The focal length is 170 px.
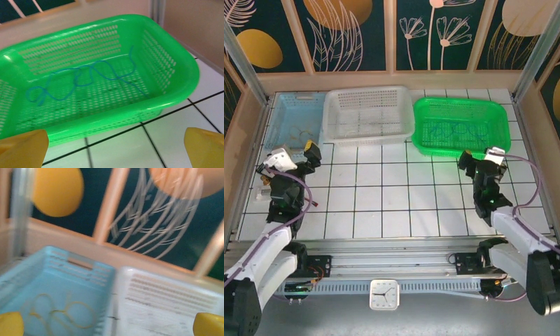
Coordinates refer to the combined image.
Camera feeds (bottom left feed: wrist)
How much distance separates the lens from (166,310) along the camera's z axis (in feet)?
1.628

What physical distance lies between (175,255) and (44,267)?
16.01 inches

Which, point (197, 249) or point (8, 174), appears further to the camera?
point (197, 249)

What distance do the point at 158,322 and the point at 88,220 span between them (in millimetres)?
360

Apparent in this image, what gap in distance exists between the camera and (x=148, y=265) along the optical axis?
57.9 centimetres

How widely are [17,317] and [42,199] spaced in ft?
1.700

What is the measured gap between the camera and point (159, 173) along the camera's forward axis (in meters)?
0.484

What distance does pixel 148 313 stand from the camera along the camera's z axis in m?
0.470

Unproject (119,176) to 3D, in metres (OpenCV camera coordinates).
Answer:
(0.022, -0.213, 0.495)

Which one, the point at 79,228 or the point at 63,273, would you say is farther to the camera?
the point at 79,228

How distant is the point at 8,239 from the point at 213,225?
2.064 ft

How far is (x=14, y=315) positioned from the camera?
84mm

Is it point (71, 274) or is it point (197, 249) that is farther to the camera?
point (197, 249)

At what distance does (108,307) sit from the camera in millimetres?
323

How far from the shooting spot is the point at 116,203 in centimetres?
52.1

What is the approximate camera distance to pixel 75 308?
1.316 ft

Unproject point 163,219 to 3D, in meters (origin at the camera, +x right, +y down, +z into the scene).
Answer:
(0.155, -0.096, 0.526)
